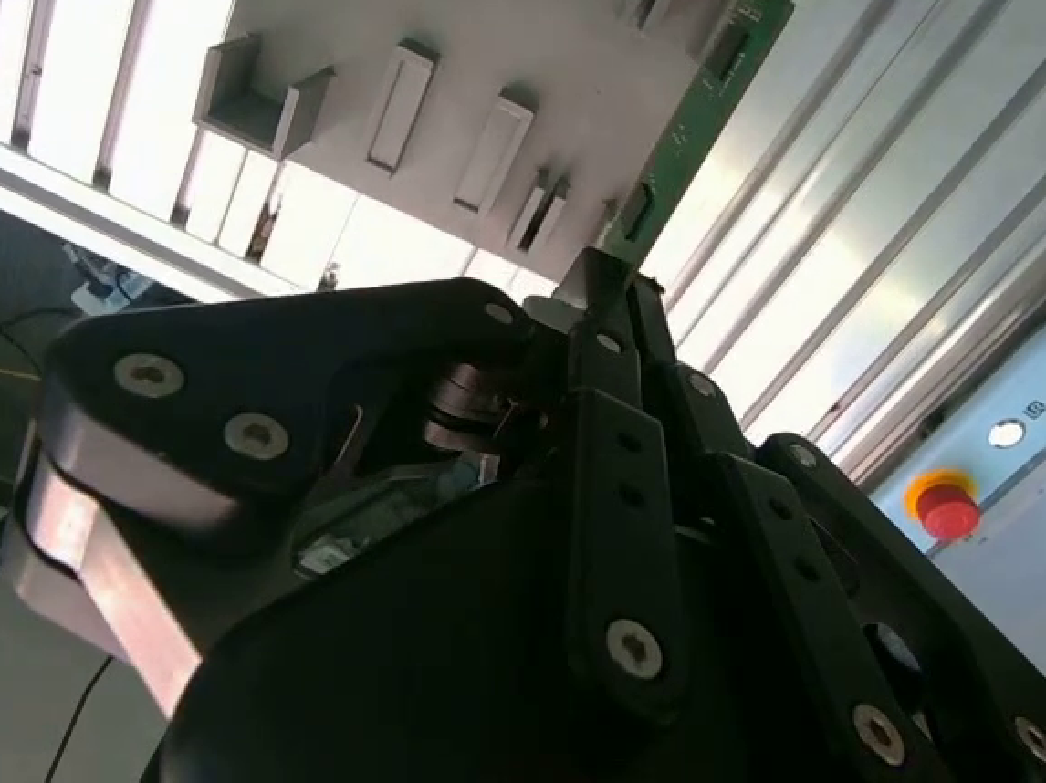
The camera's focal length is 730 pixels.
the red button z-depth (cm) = 37.2
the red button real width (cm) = 2.7
